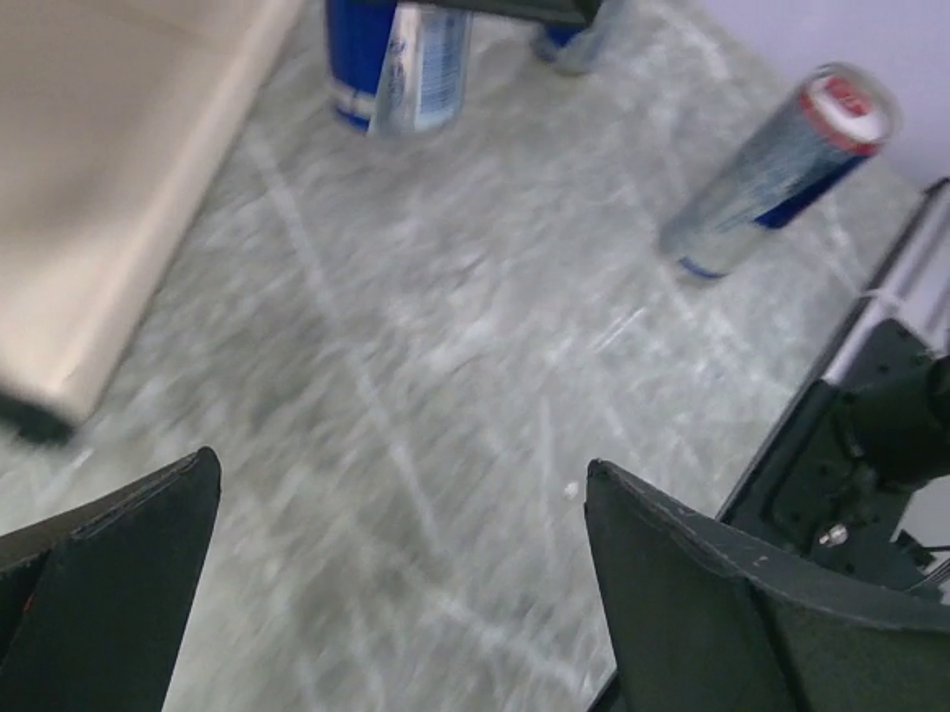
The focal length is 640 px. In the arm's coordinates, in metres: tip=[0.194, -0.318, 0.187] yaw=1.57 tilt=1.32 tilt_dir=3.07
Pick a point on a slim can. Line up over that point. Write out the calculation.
Slim can: at (570, 49)
Going straight down, the gripper lands at: (324, 581)
Error right in the picture ≈ 0.141 m
Error up in the picture ≈ 0.367 m
Picture right, in the arm's axes = (cos(yaw), sin(yaw)) = (cos(1.57), sin(1.57)) = (0.001, 1.000)
Picture up, in the arm's axes = (-sin(yaw), cos(yaw)) = (-1.000, 0.001)
Move = error right × picture right + error up × picture up = 0.141 × (0.001, 1.000) + 0.367 × (-1.000, 0.001) = (-0.367, 0.141) m
New position = tip + move = (0.194, -0.318) + (-0.367, 0.141) = (-0.173, -0.177) m
Length of the move = √((-0.367)² + 0.141²) = 0.393 m
Lined up before moving (within 0.02 m)? 0.393 ≥ 0.02, so no
